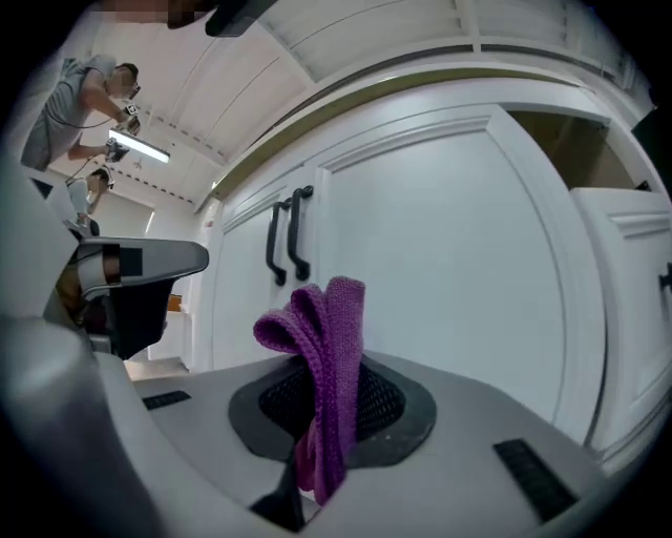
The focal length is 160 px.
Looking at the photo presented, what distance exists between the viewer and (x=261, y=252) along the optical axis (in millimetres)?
222

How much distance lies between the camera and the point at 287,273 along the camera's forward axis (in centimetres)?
17.8

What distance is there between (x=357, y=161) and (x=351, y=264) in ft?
0.423

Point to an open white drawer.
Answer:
(630,294)

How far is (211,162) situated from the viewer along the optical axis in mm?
1985

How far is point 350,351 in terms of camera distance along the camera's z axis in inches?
3.00

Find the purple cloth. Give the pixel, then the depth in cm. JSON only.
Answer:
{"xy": [321, 361], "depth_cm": 7.3}

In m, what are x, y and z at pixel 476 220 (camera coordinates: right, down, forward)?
(0.112, -0.039, 0.099)

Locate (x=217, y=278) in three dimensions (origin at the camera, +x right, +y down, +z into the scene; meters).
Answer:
(-0.247, 0.020, 0.289)

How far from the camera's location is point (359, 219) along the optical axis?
0.152 metres

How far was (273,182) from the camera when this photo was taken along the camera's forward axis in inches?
9.85

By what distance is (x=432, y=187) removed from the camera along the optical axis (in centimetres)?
12.2

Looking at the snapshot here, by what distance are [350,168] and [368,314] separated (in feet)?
0.548

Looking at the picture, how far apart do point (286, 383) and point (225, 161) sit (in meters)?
3.424

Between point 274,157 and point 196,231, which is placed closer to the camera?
point 274,157

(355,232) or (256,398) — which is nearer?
(256,398)

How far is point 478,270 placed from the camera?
0.093m

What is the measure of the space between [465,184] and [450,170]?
2.0 centimetres

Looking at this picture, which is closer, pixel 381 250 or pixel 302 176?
pixel 381 250
